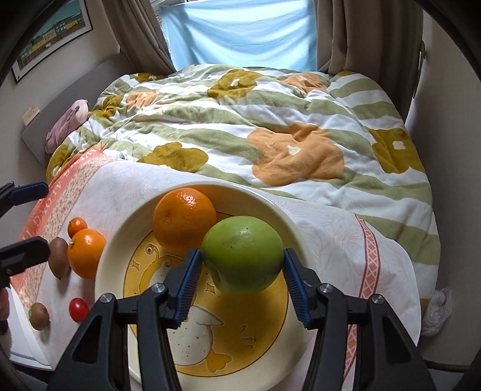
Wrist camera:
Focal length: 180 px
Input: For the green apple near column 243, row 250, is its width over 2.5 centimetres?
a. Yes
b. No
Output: a.
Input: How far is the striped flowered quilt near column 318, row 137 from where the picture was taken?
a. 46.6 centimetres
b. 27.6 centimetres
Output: a.
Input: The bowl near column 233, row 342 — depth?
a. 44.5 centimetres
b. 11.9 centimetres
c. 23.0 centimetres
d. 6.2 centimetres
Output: b.
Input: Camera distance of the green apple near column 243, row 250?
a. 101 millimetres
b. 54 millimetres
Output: a.
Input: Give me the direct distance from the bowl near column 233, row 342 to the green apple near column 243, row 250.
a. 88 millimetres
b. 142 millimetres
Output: a.
